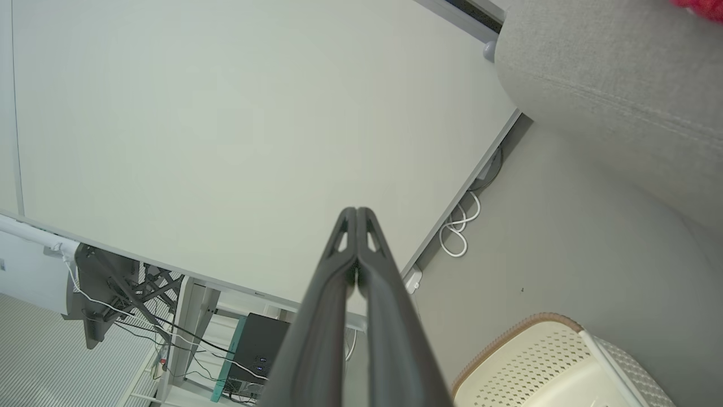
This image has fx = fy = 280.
The 3D distance between pixel x=407, y=50 and pixel x=53, y=79 comes to 82 centimeters.
Looking through the camera, pixel x=407, y=50 is about 62 centimeters away.
For pixel x=518, y=261 versus pixel x=407, y=140, the deeper object is pixel x=407, y=140.
Between pixel x=459, y=363 and pixel x=628, y=141, the one that comes first in depth is pixel x=628, y=141.
Pixel x=53, y=79 lies at roughly 60 centimeters from the camera.
The depth of pixel x=112, y=236 is 82 centimeters.
